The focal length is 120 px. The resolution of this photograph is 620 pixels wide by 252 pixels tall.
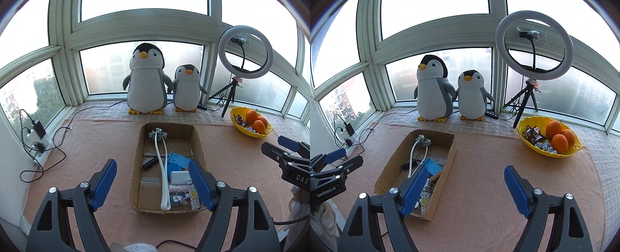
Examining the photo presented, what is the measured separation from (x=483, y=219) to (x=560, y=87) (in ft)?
2.098

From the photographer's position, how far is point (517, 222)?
213 millimetres

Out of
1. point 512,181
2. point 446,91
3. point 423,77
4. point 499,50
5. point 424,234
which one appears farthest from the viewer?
point 446,91

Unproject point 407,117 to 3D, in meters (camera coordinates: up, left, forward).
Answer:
(0.091, 0.309, 0.586)

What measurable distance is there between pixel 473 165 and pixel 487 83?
37.9 centimetres

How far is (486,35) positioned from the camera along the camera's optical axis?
0.325 m

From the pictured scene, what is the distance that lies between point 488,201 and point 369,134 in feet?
2.156

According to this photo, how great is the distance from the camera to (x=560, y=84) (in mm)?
409

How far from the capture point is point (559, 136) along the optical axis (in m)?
0.328

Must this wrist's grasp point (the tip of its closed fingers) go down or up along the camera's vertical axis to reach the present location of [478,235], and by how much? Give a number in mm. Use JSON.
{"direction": "down", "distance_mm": 193}

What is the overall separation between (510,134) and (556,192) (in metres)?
0.278

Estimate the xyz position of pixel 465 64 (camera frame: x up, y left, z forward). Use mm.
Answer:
(317, 2, 476)

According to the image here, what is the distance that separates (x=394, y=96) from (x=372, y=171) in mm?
547

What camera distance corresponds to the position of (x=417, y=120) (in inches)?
21.81

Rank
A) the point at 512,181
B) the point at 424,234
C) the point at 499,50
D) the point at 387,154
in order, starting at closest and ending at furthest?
the point at 512,181
the point at 424,234
the point at 499,50
the point at 387,154

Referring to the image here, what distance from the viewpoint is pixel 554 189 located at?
25.7cm

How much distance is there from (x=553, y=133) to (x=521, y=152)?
162 millimetres

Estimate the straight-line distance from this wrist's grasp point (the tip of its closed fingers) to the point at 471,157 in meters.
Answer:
0.250

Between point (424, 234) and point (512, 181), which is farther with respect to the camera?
point (424, 234)

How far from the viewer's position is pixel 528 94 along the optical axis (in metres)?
0.406

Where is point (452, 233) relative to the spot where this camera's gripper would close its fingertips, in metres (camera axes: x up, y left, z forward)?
(-0.191, 0.032, 0.079)

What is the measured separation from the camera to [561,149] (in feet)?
1.024

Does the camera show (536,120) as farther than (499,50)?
Yes

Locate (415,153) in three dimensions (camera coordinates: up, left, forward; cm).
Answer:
(-6.5, 17.5, 38.8)

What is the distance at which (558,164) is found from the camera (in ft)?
1.035

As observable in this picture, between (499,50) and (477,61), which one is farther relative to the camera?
(477,61)

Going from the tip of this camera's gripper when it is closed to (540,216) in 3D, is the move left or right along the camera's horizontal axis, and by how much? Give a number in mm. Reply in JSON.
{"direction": "right", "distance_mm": 43}
